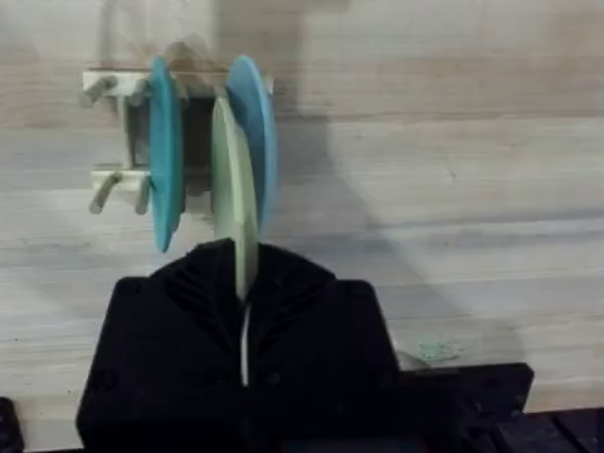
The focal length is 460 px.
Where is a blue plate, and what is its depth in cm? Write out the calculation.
Position in the image: (165, 106)
Edge pixels: (166, 63), (166, 249)
Size in the image = 249 − 63 = 186 px
Physical size ≈ 10.3 cm
Depth = focal length × physical size ÷ size in the image = 460 × 10.3 ÷ 186 = 25.5 cm
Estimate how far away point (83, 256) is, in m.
0.366
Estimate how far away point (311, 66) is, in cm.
32.4
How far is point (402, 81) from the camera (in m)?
0.334
